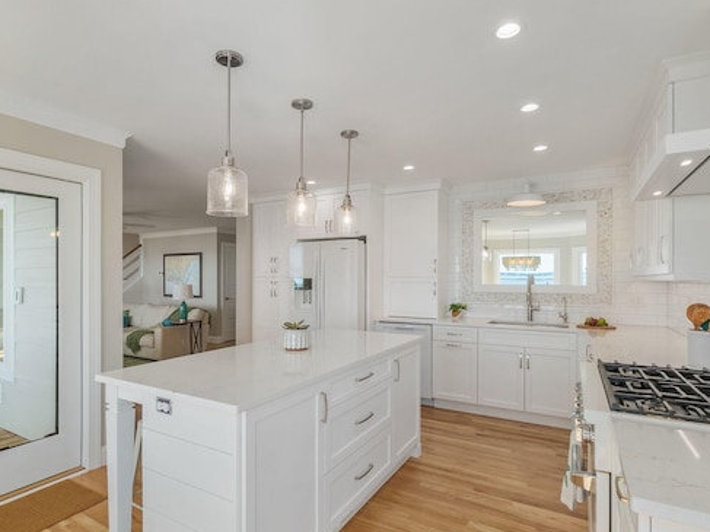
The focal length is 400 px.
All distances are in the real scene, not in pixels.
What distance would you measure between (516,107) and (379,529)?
2.61 meters

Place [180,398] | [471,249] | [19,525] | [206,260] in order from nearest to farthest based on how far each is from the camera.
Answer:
[180,398], [19,525], [471,249], [206,260]

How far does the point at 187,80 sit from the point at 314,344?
171 cm

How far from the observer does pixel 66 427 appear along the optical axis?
8.59ft

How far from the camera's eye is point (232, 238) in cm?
841

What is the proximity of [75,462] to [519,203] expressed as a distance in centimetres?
430

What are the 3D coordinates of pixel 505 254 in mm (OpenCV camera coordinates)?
(1617, -121, 4492)

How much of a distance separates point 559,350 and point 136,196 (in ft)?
17.0

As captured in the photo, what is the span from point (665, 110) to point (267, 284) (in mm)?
4134

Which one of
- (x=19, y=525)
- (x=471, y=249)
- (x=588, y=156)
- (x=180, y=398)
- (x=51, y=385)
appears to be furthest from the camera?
(x=471, y=249)

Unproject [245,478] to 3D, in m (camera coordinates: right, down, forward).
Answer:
(-0.39, 0.76, 1.40)

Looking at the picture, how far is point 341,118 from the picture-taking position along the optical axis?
2.76 meters

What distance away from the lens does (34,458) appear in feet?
8.02

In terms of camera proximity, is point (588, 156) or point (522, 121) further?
point (588, 156)

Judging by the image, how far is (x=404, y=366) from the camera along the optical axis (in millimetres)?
2798

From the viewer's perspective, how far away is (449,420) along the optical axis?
388cm

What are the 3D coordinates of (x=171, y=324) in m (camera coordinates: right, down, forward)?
(-3.02, 0.96, 6.44)

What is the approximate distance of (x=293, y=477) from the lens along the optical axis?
1.67m

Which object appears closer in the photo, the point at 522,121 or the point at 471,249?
the point at 522,121

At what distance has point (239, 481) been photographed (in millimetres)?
1394

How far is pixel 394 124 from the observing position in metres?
2.89

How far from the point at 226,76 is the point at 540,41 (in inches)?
60.9
